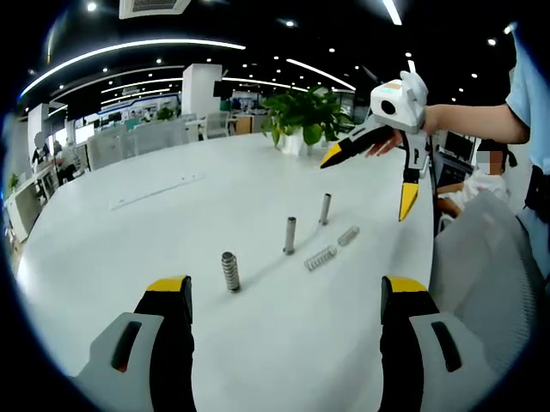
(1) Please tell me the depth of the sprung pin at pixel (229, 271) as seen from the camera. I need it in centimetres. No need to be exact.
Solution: 17 centimetres.
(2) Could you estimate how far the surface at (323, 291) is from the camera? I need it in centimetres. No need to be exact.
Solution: 20 centimetres.
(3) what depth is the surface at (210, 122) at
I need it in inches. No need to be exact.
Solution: 111 inches.
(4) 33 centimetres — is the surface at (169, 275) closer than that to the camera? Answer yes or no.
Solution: Yes.
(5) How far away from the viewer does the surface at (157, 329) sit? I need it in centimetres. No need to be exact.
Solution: 5 centimetres.
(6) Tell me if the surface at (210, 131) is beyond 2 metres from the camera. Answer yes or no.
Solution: Yes.
